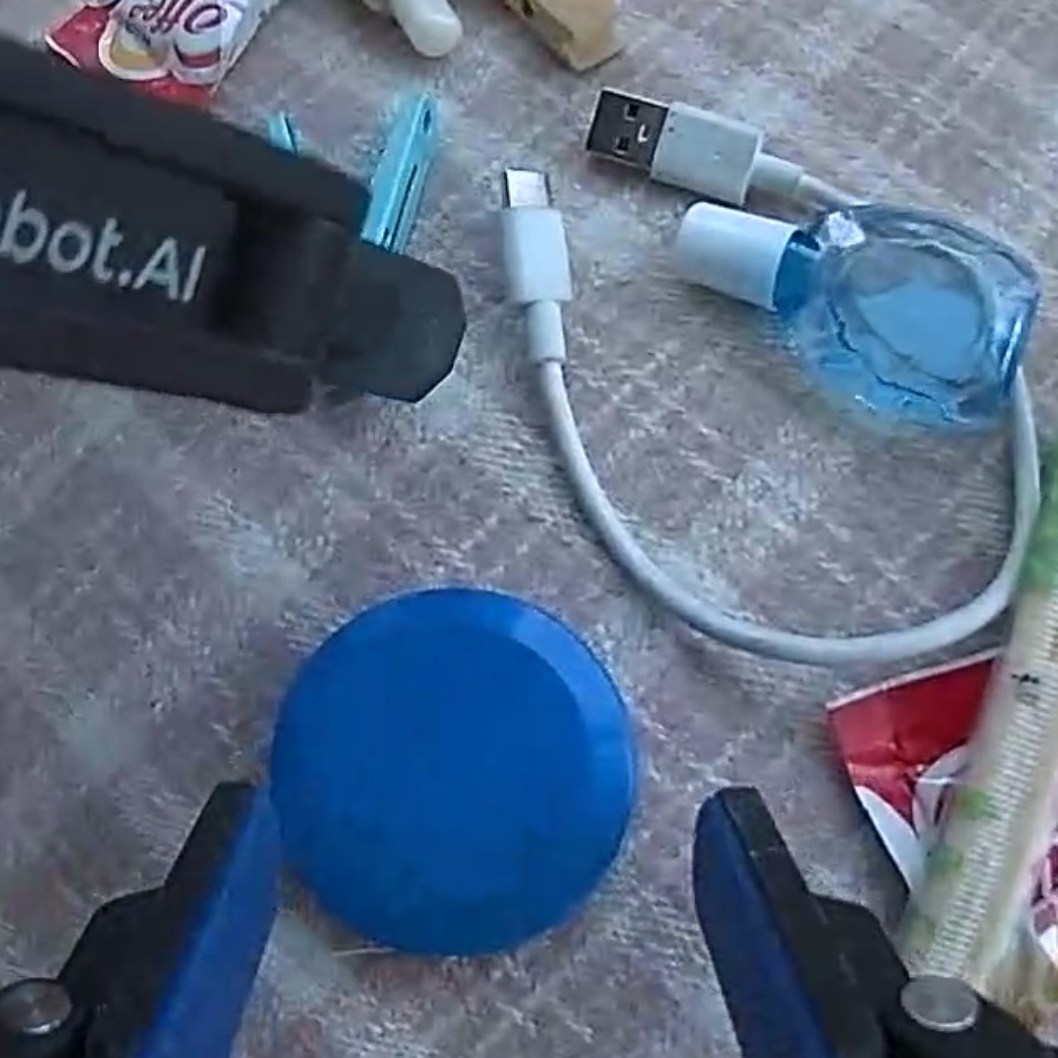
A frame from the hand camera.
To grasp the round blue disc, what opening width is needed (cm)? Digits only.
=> 4.9
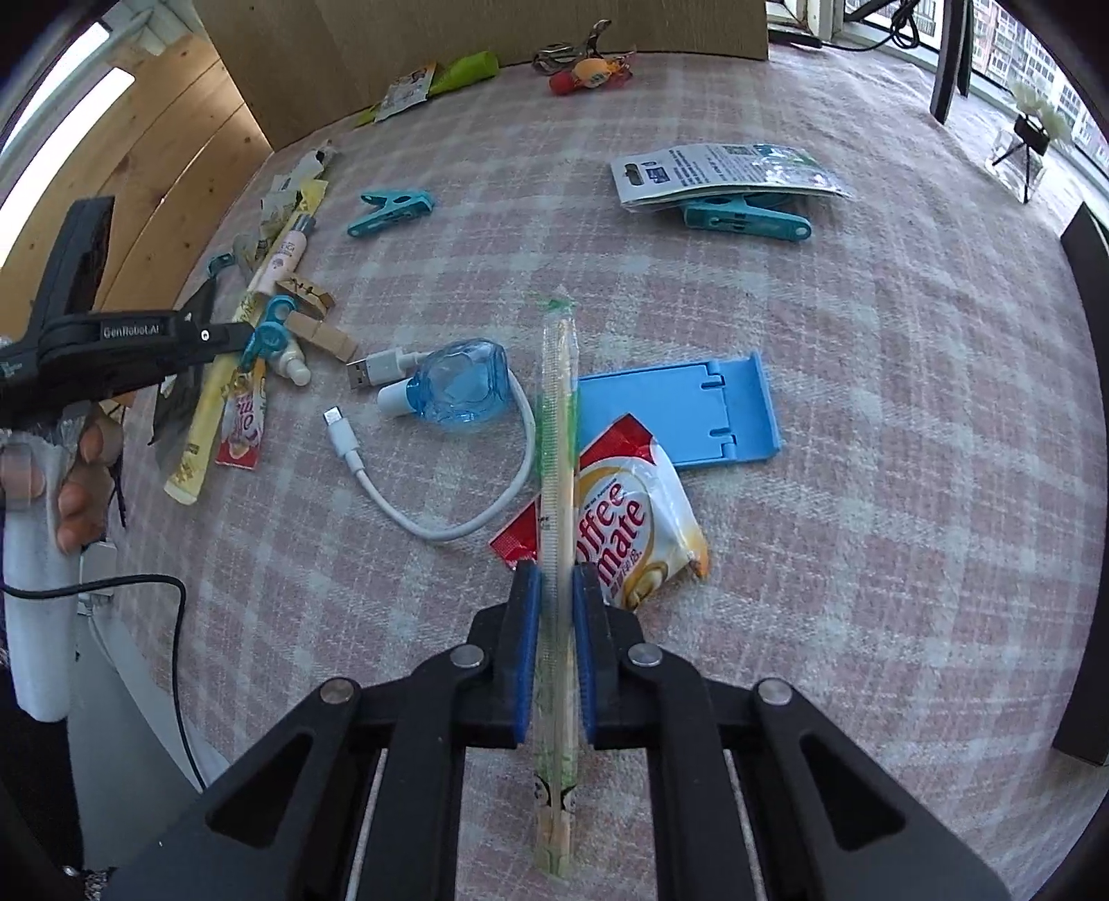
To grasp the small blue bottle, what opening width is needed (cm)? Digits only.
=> 3.0
